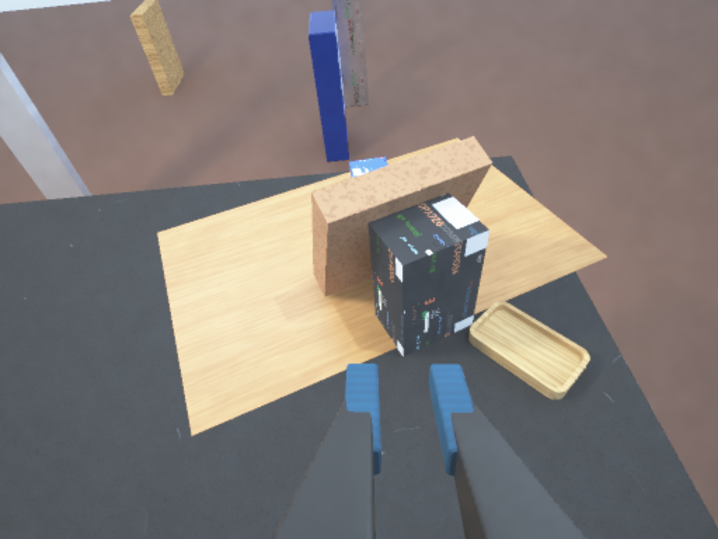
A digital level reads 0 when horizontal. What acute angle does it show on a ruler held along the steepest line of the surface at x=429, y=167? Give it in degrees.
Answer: 21°.
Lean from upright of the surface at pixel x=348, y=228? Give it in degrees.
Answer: 21°.
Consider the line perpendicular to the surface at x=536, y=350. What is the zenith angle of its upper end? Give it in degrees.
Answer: 0°.
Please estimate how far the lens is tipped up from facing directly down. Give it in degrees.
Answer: 44°.
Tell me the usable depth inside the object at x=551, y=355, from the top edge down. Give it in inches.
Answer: 0.4 inches.
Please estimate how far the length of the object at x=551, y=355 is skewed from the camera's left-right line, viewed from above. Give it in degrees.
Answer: 46°.
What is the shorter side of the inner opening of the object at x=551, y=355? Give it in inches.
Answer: 1.9 inches.
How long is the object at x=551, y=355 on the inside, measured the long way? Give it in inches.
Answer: 3.6 inches.
